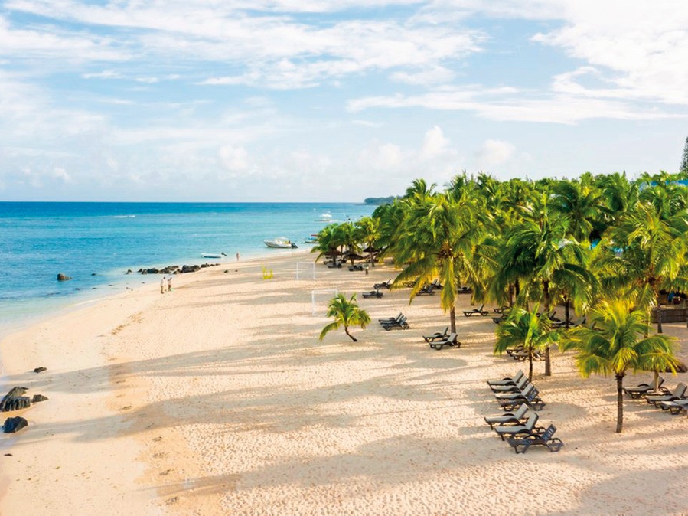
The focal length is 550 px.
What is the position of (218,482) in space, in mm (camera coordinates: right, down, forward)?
(-2807, 5018, 12296)

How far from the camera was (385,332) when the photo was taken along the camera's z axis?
2430 centimetres

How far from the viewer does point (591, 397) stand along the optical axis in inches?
640

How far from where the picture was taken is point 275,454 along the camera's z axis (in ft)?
43.9

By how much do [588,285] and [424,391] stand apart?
5.98 meters

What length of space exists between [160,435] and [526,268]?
12.1 metres

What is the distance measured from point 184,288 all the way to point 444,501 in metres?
34.0

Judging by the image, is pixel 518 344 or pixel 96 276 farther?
pixel 96 276

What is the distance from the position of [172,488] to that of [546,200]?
808 inches

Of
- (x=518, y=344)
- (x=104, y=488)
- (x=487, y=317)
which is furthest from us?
(x=487, y=317)

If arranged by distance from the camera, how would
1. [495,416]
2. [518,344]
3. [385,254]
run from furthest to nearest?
[385,254], [518,344], [495,416]

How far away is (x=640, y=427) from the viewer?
14.3m

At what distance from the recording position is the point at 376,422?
586 inches

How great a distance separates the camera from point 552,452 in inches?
514

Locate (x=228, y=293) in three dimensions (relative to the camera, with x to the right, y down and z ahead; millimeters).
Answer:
(-7857, 2422, 37389)

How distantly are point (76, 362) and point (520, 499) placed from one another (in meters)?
18.2

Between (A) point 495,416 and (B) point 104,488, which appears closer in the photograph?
(B) point 104,488

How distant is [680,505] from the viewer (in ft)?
35.6

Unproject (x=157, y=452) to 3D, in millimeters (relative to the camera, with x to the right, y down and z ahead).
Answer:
(-4728, 4929, 13893)

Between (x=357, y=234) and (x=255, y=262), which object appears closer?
(x=357, y=234)

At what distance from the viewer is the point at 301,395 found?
17.1m

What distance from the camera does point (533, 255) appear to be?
17.5 metres

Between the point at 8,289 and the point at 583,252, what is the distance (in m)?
42.0
